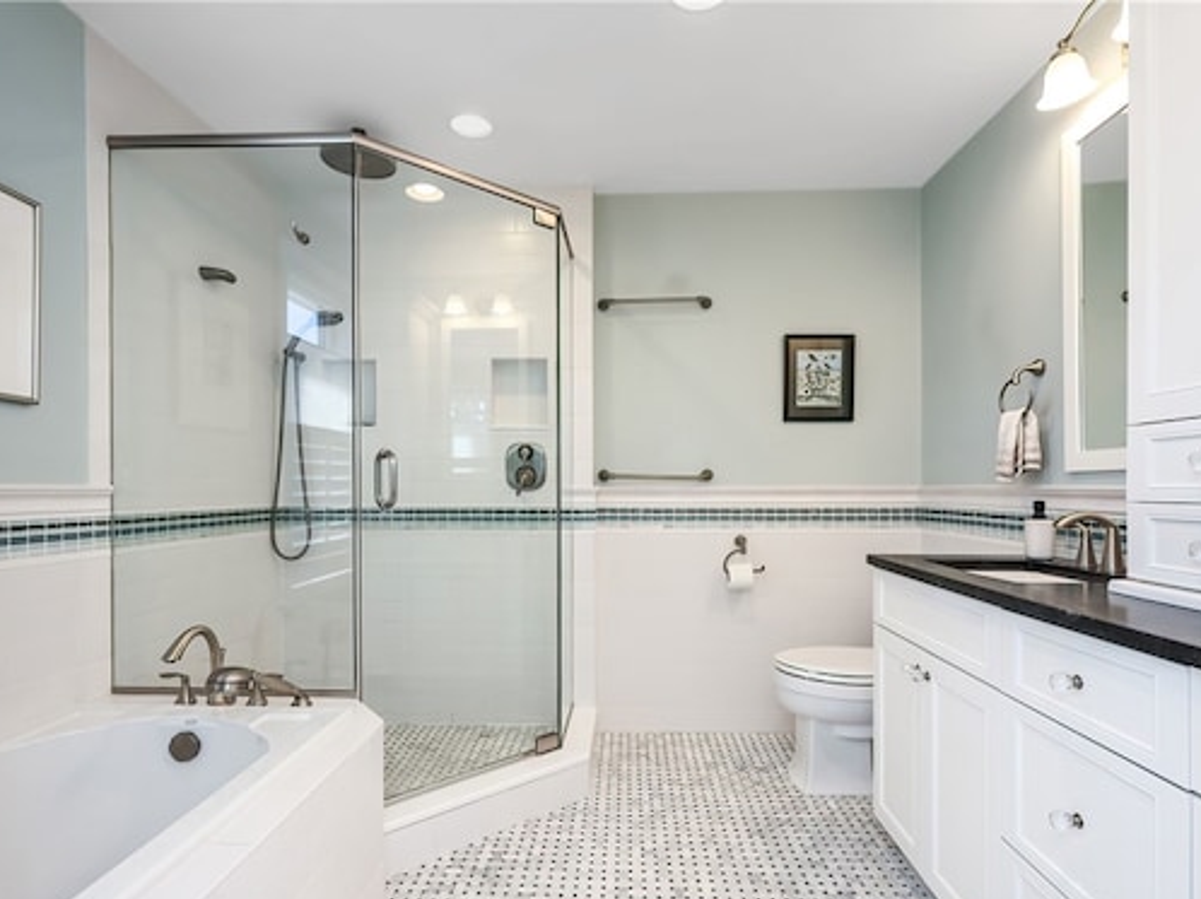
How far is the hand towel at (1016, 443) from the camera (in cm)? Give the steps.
Edge pixels: (1018, 407), (1017, 478)
True size ≈ 21.4 cm
Apparent size = √((1018 − 1017)² + (478 − 407)²) = 71 px
Focal length ≈ 660 px
Distance from the camera = focal length × true size ÷ apparent size = 660 × 21.4 ÷ 71 = 198.9 cm
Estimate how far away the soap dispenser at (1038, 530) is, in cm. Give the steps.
Edge pixels: (1039, 499), (1039, 559)
True size ≈ 17.0 cm
Apparent size = 559 − 499 = 60 px
Distance from the camera = focal length × true size ÷ apparent size = 660 × 17.0 ÷ 60 = 187.0 cm
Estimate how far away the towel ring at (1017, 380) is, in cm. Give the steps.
Edge pixels: (996, 403), (1046, 361)
True size ≈ 20.6 cm
Apparent size = √((1046 − 996)² + (403 − 361)²) = 65 px
Distance from the camera = focal length × true size ÷ apparent size = 660 × 20.6 ÷ 65 = 209.2 cm
